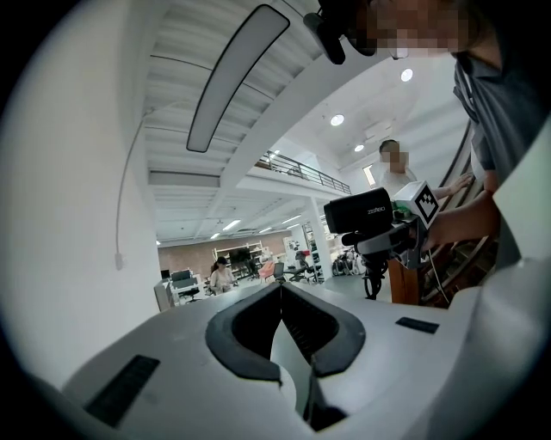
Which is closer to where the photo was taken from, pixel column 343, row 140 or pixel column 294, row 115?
pixel column 294, row 115
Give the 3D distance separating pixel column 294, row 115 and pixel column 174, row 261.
21.0 ft
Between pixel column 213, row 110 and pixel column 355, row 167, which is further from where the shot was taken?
pixel column 355, row 167
